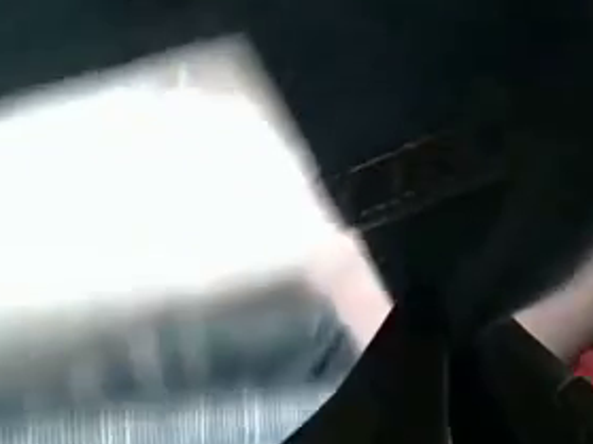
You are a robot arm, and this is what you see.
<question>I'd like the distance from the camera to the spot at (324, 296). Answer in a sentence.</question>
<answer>The range from the camera to the spot at (324, 296) is 0.239 m.</answer>
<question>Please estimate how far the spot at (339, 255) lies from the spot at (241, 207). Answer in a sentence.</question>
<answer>As the crow flies, the spot at (339, 255) to the spot at (241, 207) is 0.047 m.</answer>
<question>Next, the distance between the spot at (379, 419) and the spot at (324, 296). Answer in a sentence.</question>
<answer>The spot at (324, 296) lies at a distance from the spot at (379, 419) of about 0.175 m.</answer>
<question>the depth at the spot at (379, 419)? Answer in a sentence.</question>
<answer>The camera sees the spot at (379, 419) at a depth of 0.064 m.</answer>
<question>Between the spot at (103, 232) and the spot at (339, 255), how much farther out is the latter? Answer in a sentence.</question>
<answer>The offset in depth of the spot at (339, 255) relative to the spot at (103, 232) is 0.053 m.</answer>
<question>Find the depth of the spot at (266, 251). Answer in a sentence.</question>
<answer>The camera depth at the spot at (266, 251) is 0.217 m.</answer>
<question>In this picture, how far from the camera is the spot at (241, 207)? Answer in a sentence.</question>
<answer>The camera depth at the spot at (241, 207) is 0.204 m.</answer>
